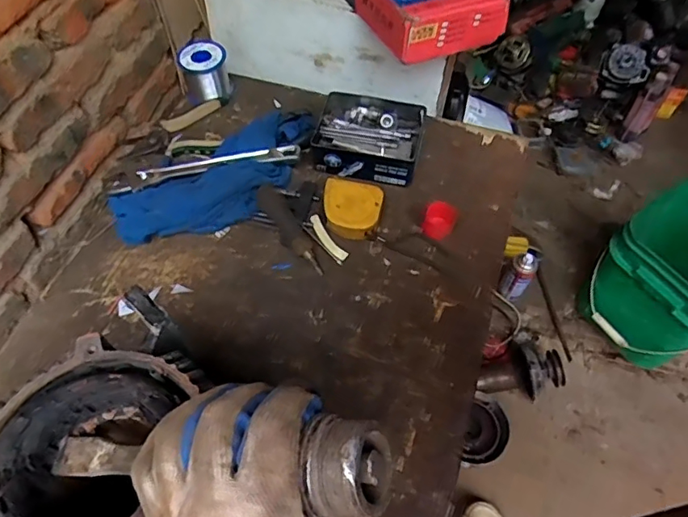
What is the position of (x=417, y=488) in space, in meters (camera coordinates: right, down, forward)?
(0.066, 0.206, 0.464)

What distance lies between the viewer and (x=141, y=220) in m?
0.569

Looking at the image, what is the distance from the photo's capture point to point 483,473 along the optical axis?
1132mm

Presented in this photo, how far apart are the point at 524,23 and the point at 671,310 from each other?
0.705 meters

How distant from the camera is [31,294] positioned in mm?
737

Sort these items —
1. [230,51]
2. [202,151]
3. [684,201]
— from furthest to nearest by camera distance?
[684,201]
[230,51]
[202,151]

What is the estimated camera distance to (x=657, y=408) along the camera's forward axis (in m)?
1.167

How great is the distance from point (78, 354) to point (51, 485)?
0.260 feet

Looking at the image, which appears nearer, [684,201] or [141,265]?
[141,265]

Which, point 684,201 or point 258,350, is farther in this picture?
point 684,201

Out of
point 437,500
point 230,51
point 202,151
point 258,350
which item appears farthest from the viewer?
point 230,51

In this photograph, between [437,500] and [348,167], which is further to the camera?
[348,167]

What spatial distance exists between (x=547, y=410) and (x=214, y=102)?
1.010 meters

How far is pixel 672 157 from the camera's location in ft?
4.073

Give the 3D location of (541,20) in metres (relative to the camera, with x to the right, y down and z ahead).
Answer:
(0.446, -0.537, 1.167)

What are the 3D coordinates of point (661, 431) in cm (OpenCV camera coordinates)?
(70.4, 38.4, 114.5)

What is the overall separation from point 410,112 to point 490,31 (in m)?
0.127

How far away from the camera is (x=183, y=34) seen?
32.27 inches

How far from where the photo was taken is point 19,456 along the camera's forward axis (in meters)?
0.293

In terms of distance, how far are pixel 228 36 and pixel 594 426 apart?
1108mm

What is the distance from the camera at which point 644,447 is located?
1139 mm

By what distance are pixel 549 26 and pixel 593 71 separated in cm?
14.8

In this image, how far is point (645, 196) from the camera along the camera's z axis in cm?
128.5
